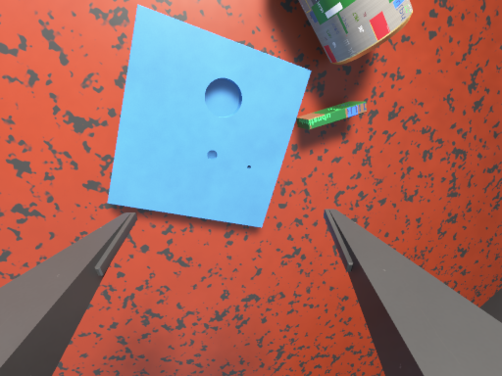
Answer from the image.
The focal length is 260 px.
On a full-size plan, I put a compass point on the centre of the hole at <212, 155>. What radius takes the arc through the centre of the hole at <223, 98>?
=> 5.6 centimeters.
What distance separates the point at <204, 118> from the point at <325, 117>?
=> 12.0 centimeters.
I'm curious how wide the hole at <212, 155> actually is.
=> 1.0 centimeters.
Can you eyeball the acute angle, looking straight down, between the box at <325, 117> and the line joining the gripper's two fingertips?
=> 14 degrees.
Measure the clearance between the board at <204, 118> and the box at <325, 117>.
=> 0.6 centimeters.
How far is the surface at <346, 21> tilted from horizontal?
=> 49 degrees.
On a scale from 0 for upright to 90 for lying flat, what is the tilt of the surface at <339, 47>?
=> 18 degrees.
